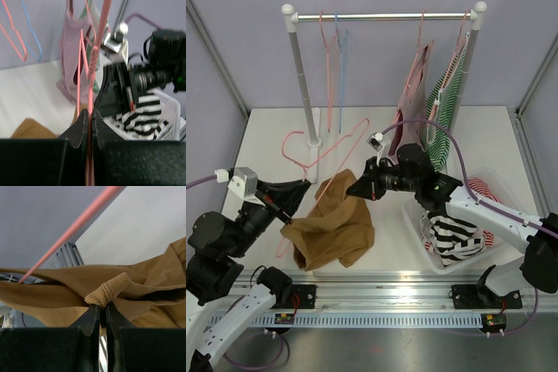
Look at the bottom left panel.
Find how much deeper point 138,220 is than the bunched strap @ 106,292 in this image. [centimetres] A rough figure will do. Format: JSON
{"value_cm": 35}
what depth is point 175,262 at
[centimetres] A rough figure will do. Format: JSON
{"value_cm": 33}
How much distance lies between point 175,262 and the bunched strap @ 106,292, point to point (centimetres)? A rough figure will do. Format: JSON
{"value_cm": 28}
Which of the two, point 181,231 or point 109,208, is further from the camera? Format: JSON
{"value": "point 109,208"}
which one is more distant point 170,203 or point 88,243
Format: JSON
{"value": "point 88,243"}
